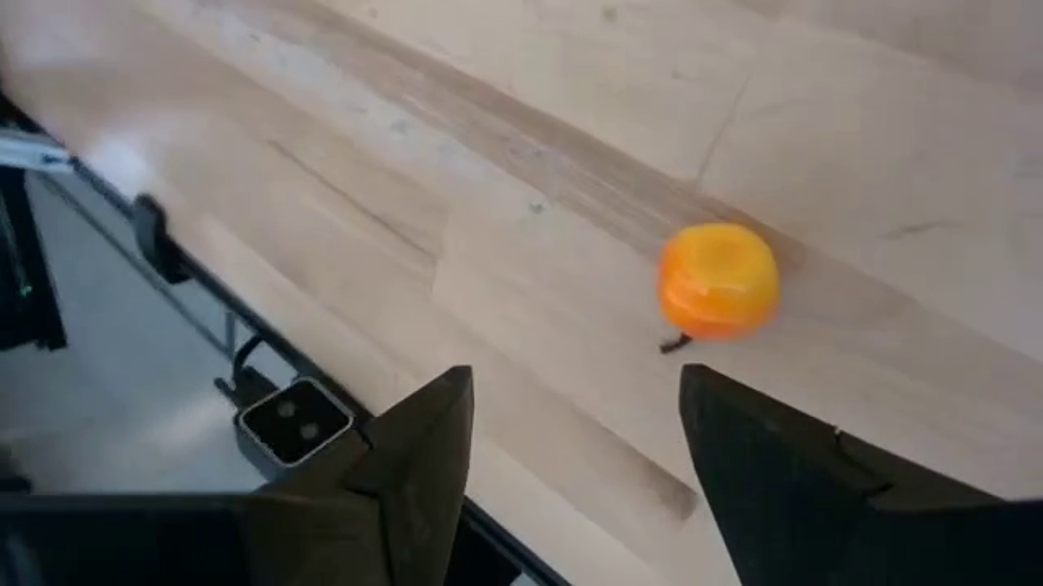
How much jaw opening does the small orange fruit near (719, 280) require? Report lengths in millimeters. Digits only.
29
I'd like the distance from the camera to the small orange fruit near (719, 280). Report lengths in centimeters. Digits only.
12.9
